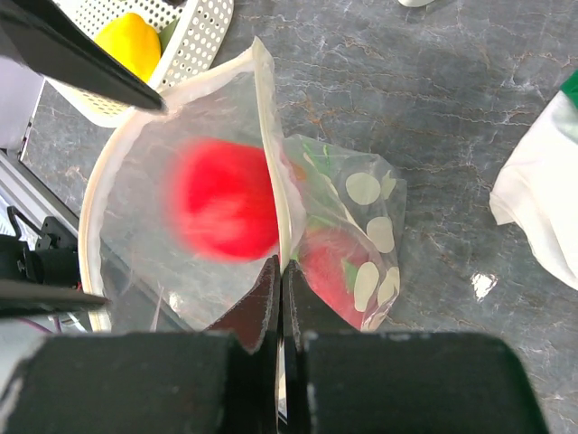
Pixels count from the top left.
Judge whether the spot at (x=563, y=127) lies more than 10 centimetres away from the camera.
Yes
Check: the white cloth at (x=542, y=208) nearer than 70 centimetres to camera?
Yes
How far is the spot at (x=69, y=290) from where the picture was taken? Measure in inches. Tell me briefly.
From the lens, the spot at (x=69, y=290) is about 5.5 inches away.
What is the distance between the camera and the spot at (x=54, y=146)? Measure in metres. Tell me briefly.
From the viewpoint of this photo, the spot at (x=54, y=146) is 0.574 metres away.
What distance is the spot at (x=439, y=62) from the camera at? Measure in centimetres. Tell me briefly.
The spot at (x=439, y=62) appears at a camera distance of 32.0 centimetres.
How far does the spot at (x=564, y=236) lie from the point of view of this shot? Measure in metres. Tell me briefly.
The distance between the lens and the spot at (x=564, y=236) is 0.267 metres.
